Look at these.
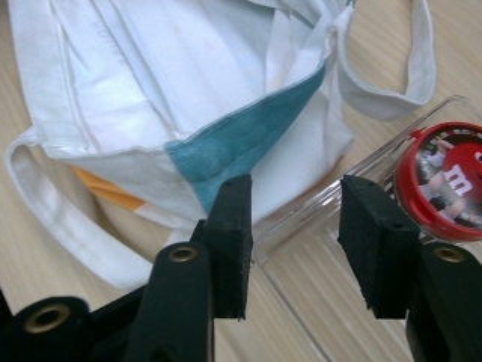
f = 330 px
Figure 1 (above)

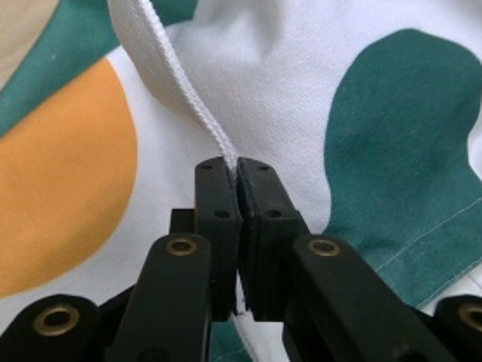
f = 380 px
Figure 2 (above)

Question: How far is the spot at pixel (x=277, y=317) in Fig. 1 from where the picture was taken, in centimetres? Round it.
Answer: 21 cm

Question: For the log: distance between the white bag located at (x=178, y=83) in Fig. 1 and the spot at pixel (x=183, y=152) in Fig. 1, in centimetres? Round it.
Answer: 16 cm

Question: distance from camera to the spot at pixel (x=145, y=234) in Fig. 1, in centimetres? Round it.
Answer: 24 cm

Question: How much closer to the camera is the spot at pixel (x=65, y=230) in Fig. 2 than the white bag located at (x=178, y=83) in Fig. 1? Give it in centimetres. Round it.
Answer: 11 cm

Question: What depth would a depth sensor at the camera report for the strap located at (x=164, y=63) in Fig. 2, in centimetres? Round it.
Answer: 13 cm

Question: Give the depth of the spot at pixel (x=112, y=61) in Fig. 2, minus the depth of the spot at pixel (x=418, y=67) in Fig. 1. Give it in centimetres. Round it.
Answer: -8 cm

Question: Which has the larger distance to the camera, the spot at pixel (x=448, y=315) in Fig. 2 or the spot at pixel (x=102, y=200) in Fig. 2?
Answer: the spot at pixel (x=102, y=200) in Fig. 2

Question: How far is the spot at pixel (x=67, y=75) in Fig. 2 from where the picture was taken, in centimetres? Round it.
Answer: 18 cm

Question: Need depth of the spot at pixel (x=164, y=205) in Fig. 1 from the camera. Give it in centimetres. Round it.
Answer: 19 cm

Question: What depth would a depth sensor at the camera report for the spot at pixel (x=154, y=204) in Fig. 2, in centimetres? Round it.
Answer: 18 cm

